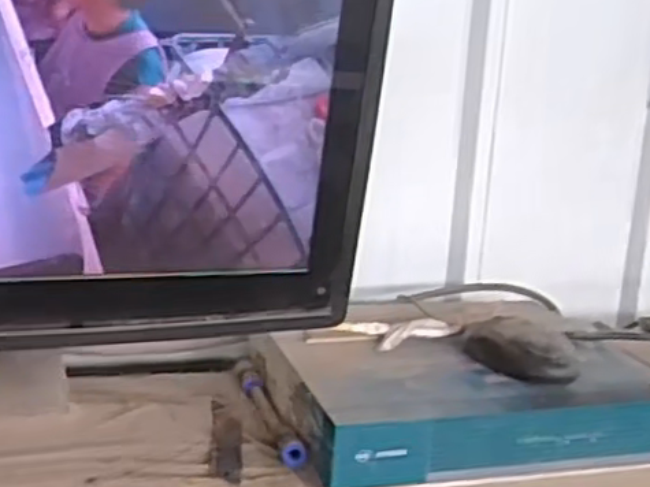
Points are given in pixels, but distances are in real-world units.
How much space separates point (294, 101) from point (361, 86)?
1.64 inches

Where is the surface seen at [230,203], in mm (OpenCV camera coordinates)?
(-58, -25, 537)

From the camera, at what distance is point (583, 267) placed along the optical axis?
0.938m

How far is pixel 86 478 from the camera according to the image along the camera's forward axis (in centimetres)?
49.9

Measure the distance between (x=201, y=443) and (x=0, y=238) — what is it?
0.175 metres

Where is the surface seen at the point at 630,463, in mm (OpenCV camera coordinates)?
(196, 141, 565)

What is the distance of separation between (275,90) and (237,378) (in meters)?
0.238

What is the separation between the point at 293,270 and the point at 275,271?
1.2cm

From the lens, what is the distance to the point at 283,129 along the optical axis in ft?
1.743

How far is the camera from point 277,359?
0.631 meters

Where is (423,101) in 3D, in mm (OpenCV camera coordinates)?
(95, -137, 847)

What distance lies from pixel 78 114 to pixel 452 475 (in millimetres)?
301

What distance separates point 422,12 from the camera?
2.712 ft

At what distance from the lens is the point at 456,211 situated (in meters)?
0.861

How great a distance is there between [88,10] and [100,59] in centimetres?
2.7

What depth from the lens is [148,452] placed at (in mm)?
530

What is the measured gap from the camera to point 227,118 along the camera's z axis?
51.6 centimetres

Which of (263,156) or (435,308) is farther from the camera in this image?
(435,308)

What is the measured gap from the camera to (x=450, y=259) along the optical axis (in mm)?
866
